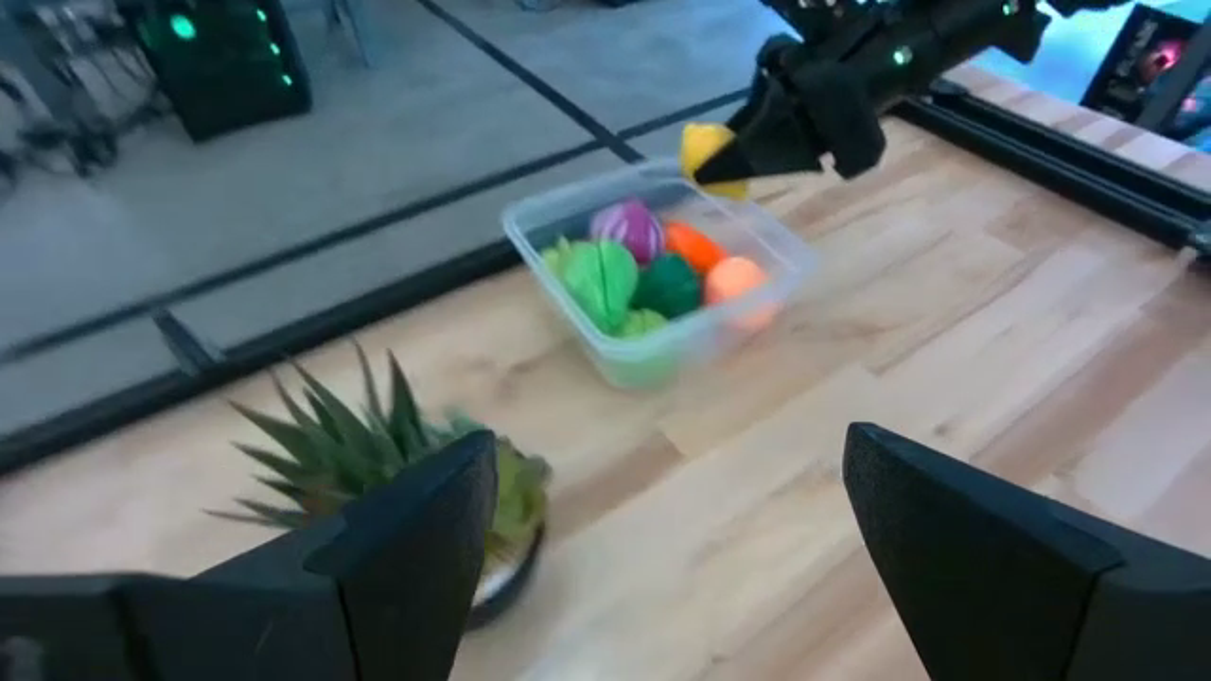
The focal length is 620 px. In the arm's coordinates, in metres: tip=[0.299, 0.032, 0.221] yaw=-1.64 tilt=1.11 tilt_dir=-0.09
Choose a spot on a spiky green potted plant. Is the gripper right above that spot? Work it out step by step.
Spiky green potted plant: pixel (347, 451)
Spot straight below the gripper: below the picture
Error right in the picture ≈ -0.119 m
Error up in the picture ≈ 0.089 m
Picture right, in the arm's axes = (cos(yaw), sin(yaw)) = (cos(-1.64), sin(-1.64)) = (-0.069, -0.998)
Picture up, in the arm's axes = (-sin(yaw), cos(yaw)) = (0.998, -0.069)
Move = error right · picture right + error up · picture up = -0.119 · (-0.069, -0.998) + 0.089 · (0.998, -0.069) = (0.097, 0.113) m
New position = tip + move = (0.299, 0.032) + (0.097, 0.113) = (0.396, 0.145) m
Distance to move = √(0.097² + 0.113²) = 0.149 m
Lined up (within 0.02 m)? 0.149 ≥ 0.02, so no
